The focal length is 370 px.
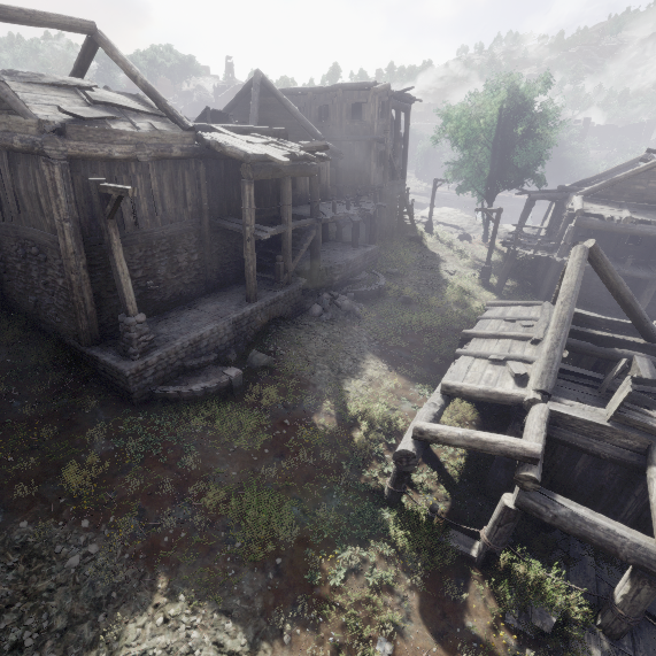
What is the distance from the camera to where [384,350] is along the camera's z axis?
15591 millimetres

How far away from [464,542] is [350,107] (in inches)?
939

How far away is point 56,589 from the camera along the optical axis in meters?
6.47

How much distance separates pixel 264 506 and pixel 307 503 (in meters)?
1.23

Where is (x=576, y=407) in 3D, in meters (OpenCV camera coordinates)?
(5.82, 1.87, 8.82)

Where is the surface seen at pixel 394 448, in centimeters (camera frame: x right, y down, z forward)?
(198, 361, 1103)

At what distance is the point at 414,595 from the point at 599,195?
79.1 ft

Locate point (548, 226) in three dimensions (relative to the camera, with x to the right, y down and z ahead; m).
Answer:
(17.07, -7.83, 29.10)

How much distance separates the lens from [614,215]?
20.2 m

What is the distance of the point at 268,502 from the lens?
8736 mm

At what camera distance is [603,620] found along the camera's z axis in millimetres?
7138

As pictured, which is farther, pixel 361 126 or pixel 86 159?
pixel 361 126

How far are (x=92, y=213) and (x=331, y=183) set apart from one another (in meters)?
18.0

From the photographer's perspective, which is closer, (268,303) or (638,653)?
(638,653)

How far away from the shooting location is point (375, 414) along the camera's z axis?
11.7 m

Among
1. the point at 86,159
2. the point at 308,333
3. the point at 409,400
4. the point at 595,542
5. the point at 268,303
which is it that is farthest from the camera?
the point at 308,333

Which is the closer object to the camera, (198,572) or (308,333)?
(198,572)

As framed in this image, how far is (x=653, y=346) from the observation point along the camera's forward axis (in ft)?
41.1

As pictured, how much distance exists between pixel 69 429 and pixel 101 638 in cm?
511

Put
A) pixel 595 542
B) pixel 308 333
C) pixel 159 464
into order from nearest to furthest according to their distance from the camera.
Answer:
pixel 595 542 < pixel 159 464 < pixel 308 333

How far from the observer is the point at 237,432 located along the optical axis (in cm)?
1033

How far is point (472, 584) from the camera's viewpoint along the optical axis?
780 centimetres

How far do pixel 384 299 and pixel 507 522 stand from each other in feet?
43.2
